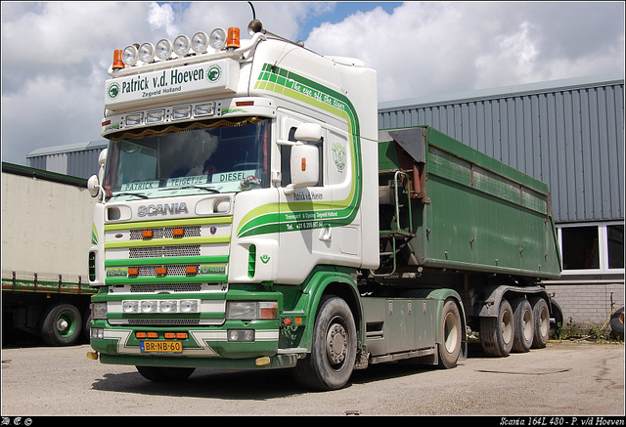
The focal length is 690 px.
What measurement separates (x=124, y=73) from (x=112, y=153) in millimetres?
994

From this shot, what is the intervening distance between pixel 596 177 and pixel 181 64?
50.8 ft

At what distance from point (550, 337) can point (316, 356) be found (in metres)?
12.5

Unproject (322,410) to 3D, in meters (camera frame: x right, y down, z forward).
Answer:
(0.09, 1.91, 6.66)

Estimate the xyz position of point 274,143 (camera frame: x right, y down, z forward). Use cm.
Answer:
(-42, -77, 755)

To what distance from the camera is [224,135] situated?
7.72 metres

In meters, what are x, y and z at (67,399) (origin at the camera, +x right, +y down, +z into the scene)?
(-2.70, 2.05, 7.59)

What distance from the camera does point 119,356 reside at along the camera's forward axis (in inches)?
316

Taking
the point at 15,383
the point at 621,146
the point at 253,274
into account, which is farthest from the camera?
the point at 621,146

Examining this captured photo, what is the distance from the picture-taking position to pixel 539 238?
53.0 feet

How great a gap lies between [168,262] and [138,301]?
61 cm

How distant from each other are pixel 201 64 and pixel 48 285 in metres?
9.46

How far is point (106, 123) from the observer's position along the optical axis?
27.9 feet

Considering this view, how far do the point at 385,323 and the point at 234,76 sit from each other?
4.00 meters

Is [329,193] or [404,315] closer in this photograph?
[329,193]

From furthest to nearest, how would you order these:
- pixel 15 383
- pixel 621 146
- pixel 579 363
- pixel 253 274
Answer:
pixel 621 146 → pixel 579 363 → pixel 15 383 → pixel 253 274

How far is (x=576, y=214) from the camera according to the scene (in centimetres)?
2022

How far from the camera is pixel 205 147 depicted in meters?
7.77

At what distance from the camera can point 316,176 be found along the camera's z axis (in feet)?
24.6

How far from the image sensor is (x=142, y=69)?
8305mm

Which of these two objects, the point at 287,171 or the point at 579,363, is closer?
the point at 287,171

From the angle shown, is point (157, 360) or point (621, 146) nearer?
point (157, 360)

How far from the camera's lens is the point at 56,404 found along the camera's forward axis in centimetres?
722
